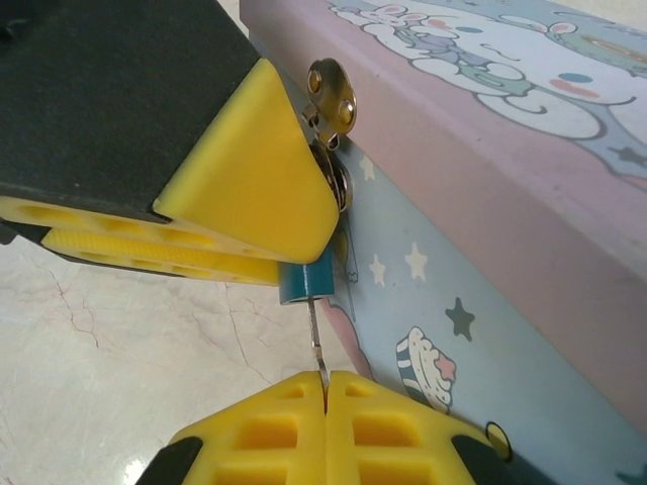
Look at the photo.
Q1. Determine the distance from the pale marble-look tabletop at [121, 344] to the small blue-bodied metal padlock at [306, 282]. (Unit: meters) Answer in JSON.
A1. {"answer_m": 0.159}

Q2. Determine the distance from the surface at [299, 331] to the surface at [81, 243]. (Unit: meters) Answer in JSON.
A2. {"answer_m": 0.112}

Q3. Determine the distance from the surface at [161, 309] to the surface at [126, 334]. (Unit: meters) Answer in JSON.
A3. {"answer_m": 0.022}

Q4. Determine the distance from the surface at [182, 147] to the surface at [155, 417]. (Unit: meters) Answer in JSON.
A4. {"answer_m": 0.160}

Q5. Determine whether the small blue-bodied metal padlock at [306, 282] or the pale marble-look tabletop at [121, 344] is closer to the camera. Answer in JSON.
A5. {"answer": "small blue-bodied metal padlock"}

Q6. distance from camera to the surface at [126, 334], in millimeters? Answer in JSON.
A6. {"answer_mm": 210}

